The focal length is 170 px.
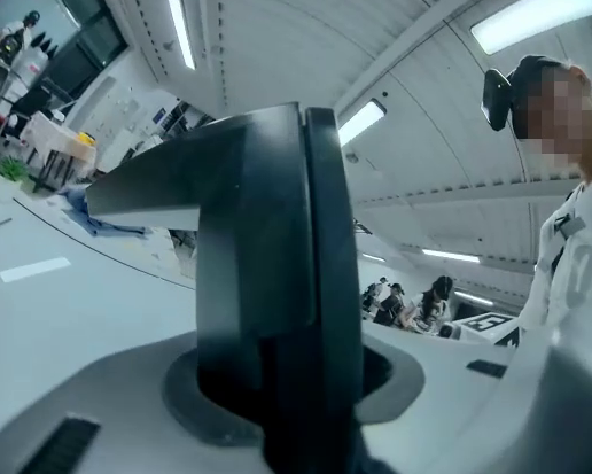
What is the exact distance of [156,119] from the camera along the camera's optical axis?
3.405 m

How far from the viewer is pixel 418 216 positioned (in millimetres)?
3018

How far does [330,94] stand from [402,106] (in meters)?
0.866

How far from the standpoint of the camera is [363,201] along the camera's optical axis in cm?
398.0

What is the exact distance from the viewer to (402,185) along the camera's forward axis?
2641mm

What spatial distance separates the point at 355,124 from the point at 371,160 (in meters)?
1.033

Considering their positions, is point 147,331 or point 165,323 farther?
point 165,323

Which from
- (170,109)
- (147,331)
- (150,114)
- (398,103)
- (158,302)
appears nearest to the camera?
(147,331)

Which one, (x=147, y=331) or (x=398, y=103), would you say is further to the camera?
(x=398, y=103)

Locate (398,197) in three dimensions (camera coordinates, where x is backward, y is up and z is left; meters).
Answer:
(-3.043, 0.748, -1.985)

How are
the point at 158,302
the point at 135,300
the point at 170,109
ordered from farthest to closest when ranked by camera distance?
the point at 170,109, the point at 158,302, the point at 135,300

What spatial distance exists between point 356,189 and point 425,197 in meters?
1.493

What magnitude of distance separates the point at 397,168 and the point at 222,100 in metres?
3.558

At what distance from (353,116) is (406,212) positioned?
241.5cm

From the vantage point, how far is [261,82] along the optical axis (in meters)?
2.059

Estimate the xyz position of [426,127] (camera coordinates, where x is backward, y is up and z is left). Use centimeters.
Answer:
(-148.4, 120.8, -146.1)

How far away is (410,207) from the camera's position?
9.313 ft

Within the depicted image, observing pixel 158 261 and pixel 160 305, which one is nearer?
pixel 160 305

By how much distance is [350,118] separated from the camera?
64.34 inches

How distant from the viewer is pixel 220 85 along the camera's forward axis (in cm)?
239.4

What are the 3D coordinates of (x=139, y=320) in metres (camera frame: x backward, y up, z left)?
(-0.192, -0.128, 0.235)

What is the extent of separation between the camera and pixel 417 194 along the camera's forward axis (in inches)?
102.87

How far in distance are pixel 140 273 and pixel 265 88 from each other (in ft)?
9.959
